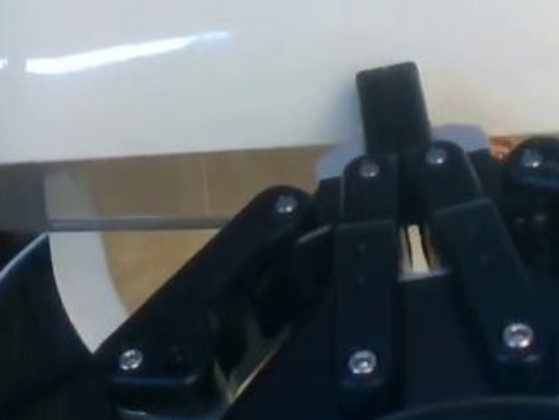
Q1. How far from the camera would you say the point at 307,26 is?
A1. 9.9 in, roughly.

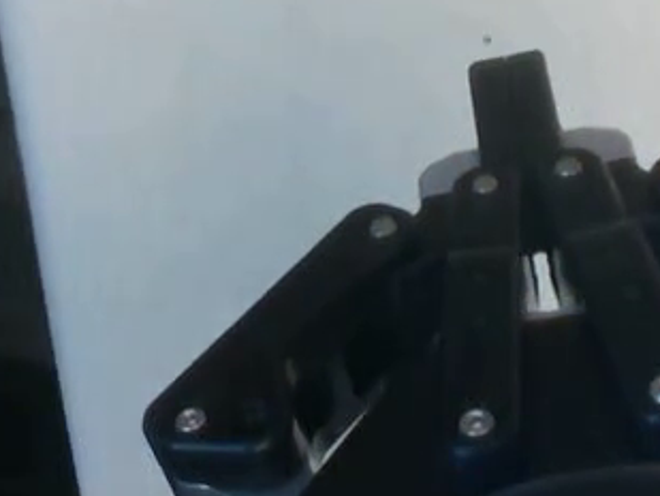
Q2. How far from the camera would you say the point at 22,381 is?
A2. 66.3 in, roughly.

